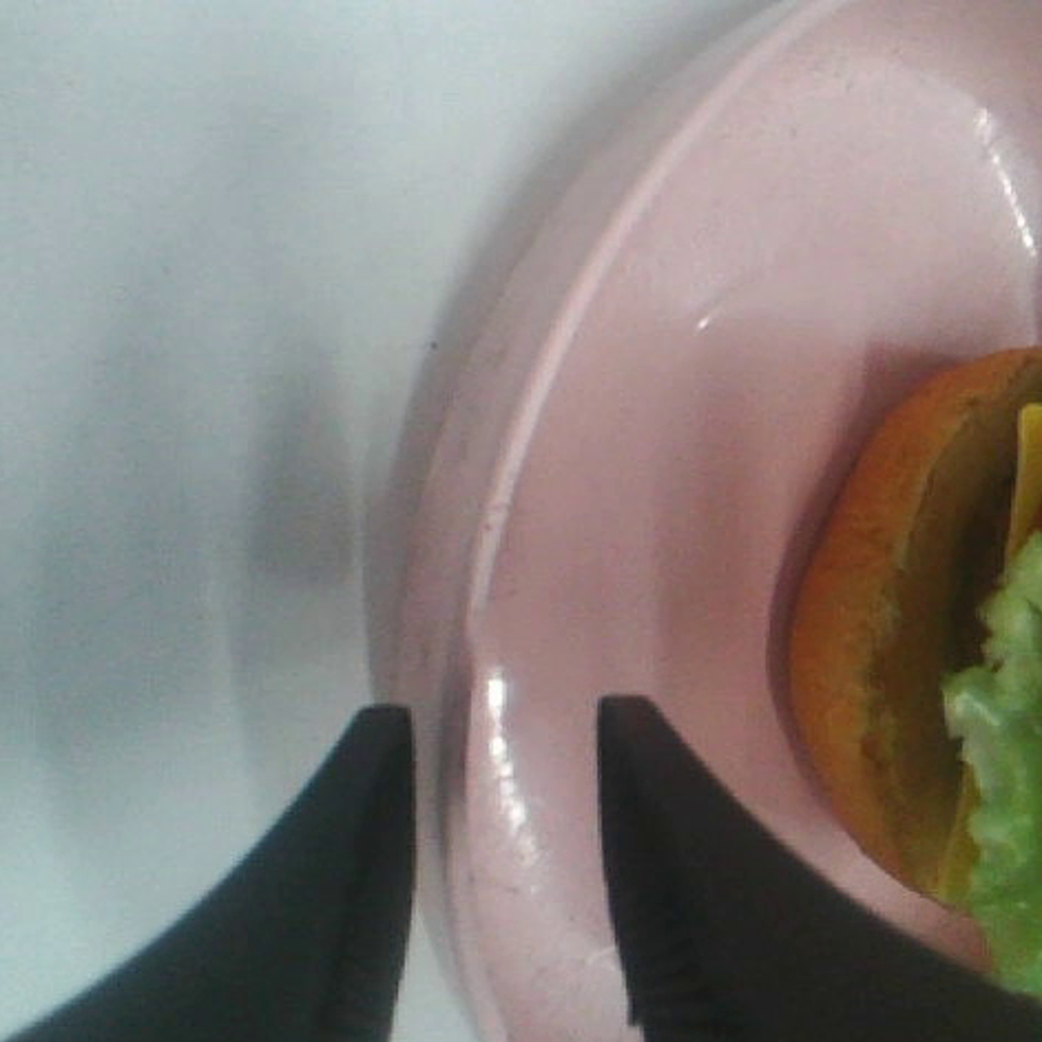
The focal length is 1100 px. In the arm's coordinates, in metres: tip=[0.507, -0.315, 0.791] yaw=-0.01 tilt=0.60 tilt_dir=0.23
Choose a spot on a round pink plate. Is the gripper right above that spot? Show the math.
Round pink plate: at (673, 443)
Where the gripper would land: (346, 672)
Offset right in the image ~ 0.056 m
Offset up in the image ~ 0.027 m
Image right, in the arm's axes = (cos(yaw), sin(yaw)) = (cos(-0.01), sin(-0.01)) = (1.000, -0.010)
Image up, in the arm's axes = (-sin(yaw), cos(yaw)) = (0.010, 1.000)
Move = offset right * image right + offset up * image up = 0.056 * (1.000, -0.010) + 0.027 * (0.010, 1.000) = (0.056, 0.026) m
Goal = tip + move = (0.507, -0.315) + (0.056, 0.026) = (0.563, -0.289) m
Distance to move = sqrt(0.056**2 + 0.026**2) = 0.062 m
Lined up (within 0.02 m)? 0.062 >= 0.02, so no
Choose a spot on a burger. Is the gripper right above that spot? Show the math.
Burger: at (1027, 709)
Where the gripper would land: (346, 672)
Offset right in the image ~ 0.089 m
Offset up in the image ~ -0.010 m
Image right, in the arm's axes = (cos(yaw), sin(yaw)) = (cos(-0.01), sin(-0.01)) = (1.000, -0.010)
Image up, in the arm's axes = (-sin(yaw), cos(yaw)) = (0.010, 1.000)
Move = offset right * image right + offset up * image up = 0.089 * (1.000, -0.010) + (-0.010) * (0.010, 1.000) = (0.089, -0.011) m
Goal = tip + move = (0.507, -0.315) + (0.089, -0.011) = (0.596, -0.326) m
Distance to move = sqrt(0.089**2 + (-0.011)**2) = 0.090 m
Lined up (within 0.02 m)? 0.090 >= 0.02, so no
